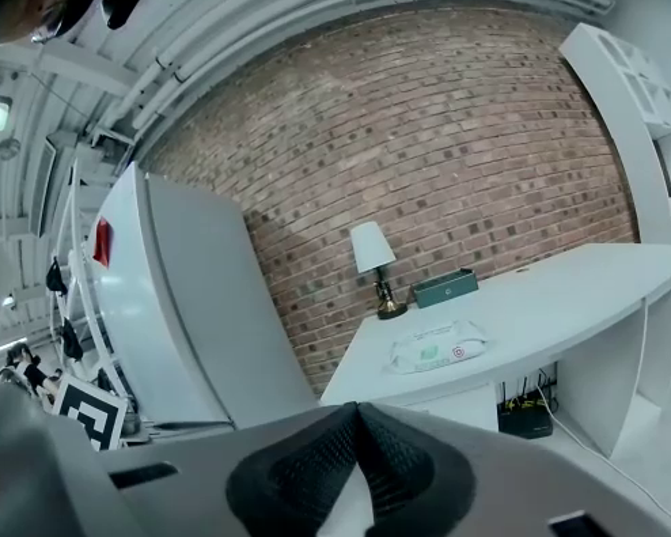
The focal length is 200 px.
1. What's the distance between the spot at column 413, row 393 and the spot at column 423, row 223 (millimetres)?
773 mm
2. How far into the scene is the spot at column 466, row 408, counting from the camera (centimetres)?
34.8 cm
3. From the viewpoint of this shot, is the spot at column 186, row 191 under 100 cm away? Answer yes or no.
Yes
